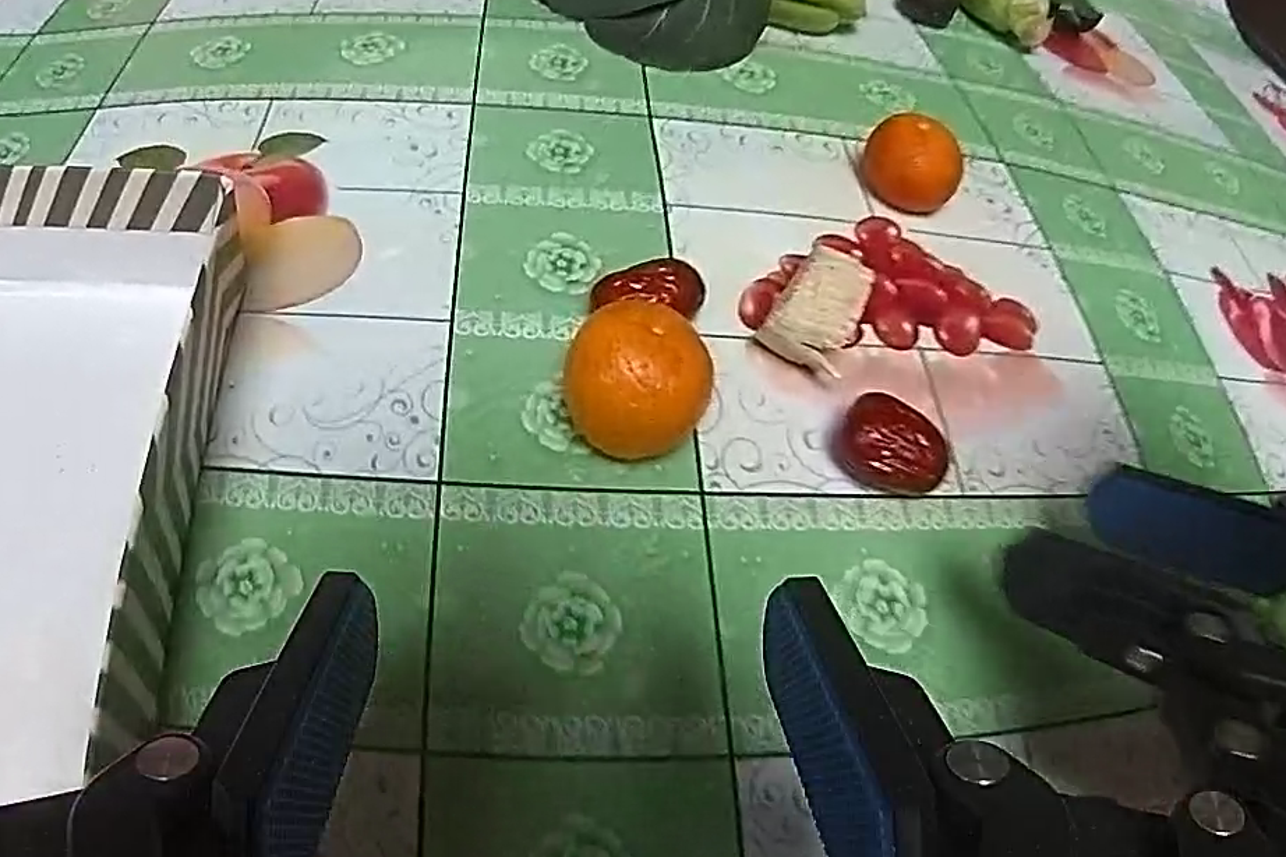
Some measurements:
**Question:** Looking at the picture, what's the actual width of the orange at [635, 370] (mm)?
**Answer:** 31 mm

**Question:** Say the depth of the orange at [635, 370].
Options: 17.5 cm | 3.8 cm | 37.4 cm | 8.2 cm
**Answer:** 17.5 cm

